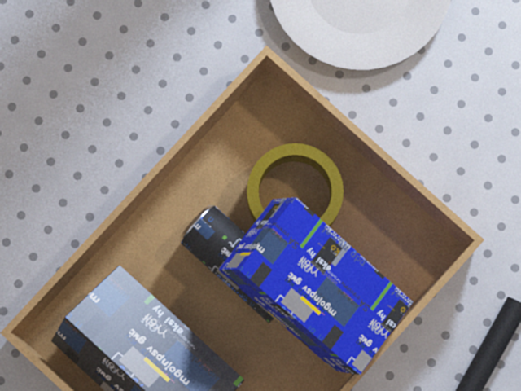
3D dist pixel (353, 104) to pixel (236, 136): 0.13 m
the box at (316, 285) z-depth: 1.73 m
depth to pixel (488, 86): 1.88 m
depth at pixel (461, 225): 1.78 m
measured depth of pixel (236, 136): 1.86 m
camera-to-pixel (353, 104) distance: 1.87 m
depth of pixel (406, 279): 1.85 m
